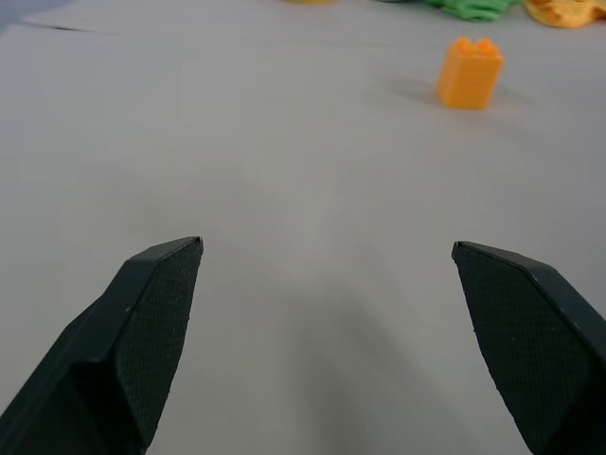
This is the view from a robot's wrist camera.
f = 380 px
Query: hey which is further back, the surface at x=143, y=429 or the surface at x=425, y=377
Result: the surface at x=425, y=377
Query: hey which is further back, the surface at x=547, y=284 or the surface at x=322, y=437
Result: the surface at x=322, y=437
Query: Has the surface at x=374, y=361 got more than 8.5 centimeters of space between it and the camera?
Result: yes
